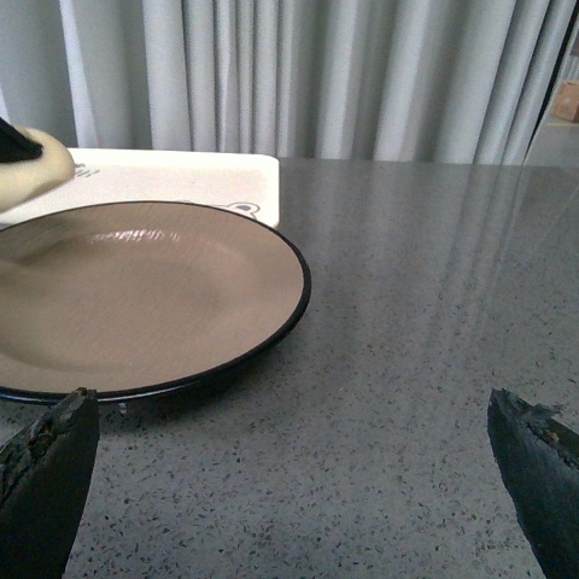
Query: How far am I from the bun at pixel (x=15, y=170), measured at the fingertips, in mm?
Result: About 259 millimetres.
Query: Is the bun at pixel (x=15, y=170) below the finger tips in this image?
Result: No.
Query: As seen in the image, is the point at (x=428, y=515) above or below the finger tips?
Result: Below.
